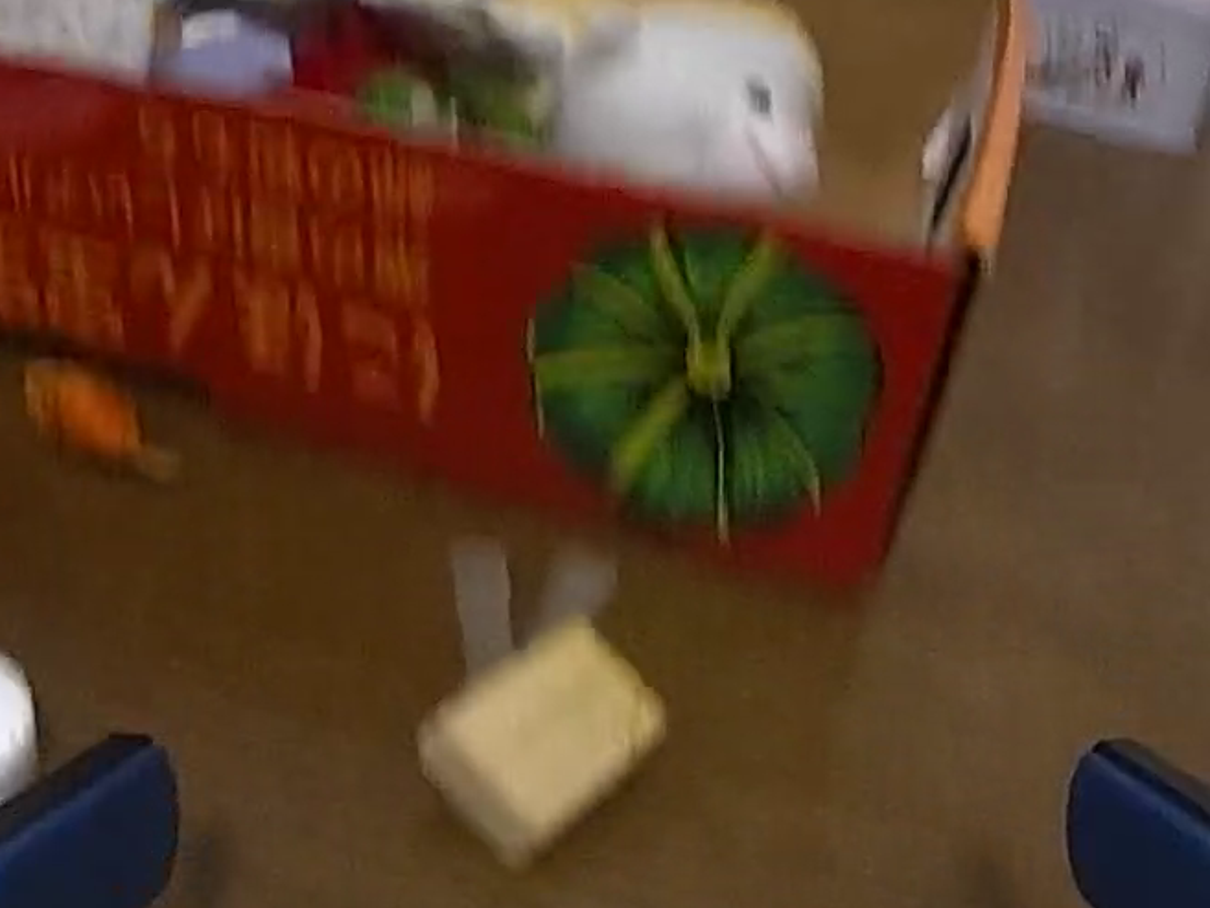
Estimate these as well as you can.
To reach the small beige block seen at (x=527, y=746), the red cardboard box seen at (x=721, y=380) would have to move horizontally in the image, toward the left.
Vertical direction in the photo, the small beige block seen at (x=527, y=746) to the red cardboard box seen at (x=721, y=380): up.
